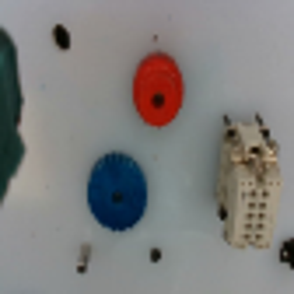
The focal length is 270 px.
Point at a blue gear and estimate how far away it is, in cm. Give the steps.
Location: (117, 187)
Edges: (89, 192), (145, 192)
Apparent span = 145 - 89 = 56 px
Physical span ≈ 5.6 cm
Depth = focal length · physical span / apparent span = 270 · 5.6 / 56 = 27.0 cm
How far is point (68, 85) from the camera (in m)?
0.242
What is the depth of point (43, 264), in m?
0.313
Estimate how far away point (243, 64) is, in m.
0.234
